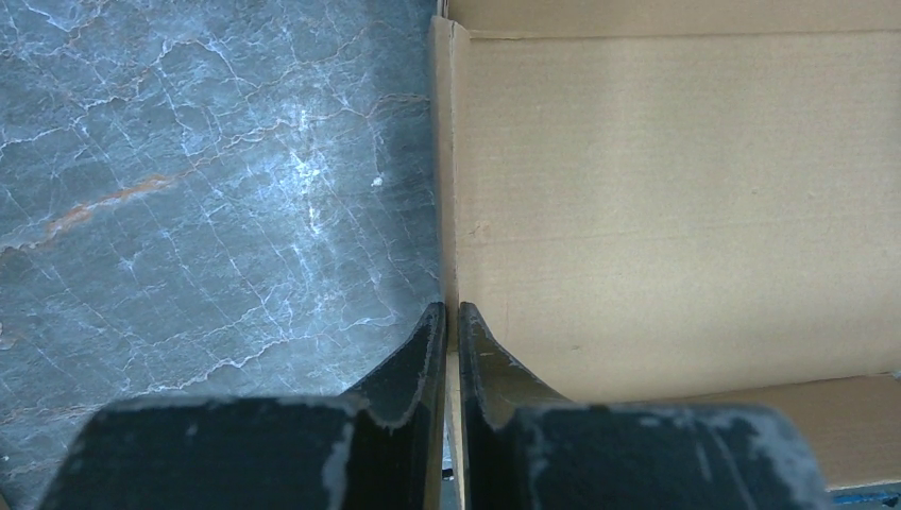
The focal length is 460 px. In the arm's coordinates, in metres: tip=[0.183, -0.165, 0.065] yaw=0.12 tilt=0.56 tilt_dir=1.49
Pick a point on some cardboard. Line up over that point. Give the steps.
Cardboard: at (670, 159)
Going straight down, the gripper lands at: (436, 256)
Error right in the picture ~ 0.103 m
Error up in the picture ~ 0.040 m
Picture right, in the arm's axes = (cos(yaw), sin(yaw)) = (cos(0.12), sin(0.12)) = (0.993, 0.120)
Picture up, in the arm's axes = (-sin(yaw), cos(yaw)) = (-0.120, 0.993)
Move = error right * picture right + error up * picture up = 0.103 * (0.993, 0.120) + 0.040 * (-0.120, 0.993) = (0.097, 0.052) m
Target = tip + move = (0.183, -0.165) + (0.097, 0.052) = (0.280, -0.113) m
Length of the move = sqrt(0.097**2 + 0.052**2) = 0.110 m
Lined up to begin with (within 0.02 m)? 0.110 >= 0.02, so no
